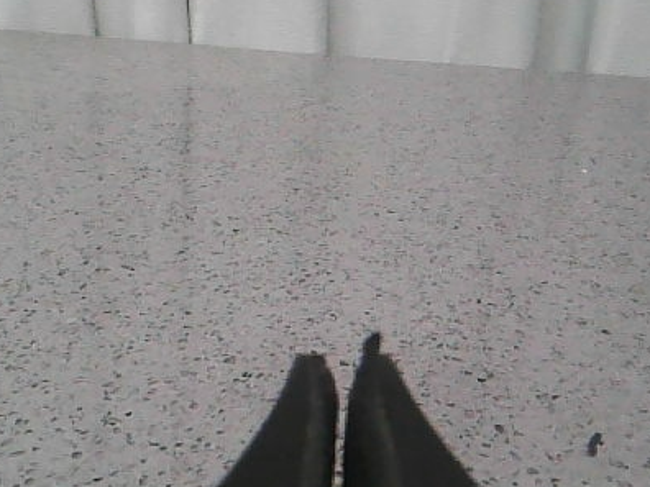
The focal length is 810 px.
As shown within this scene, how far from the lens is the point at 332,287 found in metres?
0.311

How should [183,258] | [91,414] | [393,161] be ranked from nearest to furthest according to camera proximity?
[91,414] → [183,258] → [393,161]

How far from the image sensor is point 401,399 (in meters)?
0.099

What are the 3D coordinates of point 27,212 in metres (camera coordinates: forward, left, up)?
(0.356, 0.129, 0.014)

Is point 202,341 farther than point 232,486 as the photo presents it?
Yes

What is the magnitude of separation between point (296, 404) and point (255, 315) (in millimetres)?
197

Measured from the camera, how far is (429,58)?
61.6 cm

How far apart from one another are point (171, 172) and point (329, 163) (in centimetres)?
8.1

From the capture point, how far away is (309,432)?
0.091 meters

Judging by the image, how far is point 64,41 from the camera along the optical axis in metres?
0.609

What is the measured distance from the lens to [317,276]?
0.318 meters

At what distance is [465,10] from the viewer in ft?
1.925

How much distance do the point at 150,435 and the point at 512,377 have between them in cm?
11.5

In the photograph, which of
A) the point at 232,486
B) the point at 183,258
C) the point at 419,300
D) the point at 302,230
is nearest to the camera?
the point at 232,486

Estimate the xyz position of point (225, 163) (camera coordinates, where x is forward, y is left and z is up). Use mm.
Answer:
(415, 51, 41)

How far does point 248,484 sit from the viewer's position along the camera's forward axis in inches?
3.17

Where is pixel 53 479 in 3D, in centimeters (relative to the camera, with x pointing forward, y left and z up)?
(22.2, 7.1, -6.2)

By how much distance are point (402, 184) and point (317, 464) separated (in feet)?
1.057

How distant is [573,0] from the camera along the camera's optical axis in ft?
1.973

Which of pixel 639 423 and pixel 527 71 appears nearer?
pixel 639 423

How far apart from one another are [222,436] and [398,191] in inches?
7.38

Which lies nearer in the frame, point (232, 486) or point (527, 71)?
point (232, 486)

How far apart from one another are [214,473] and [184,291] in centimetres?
9.4
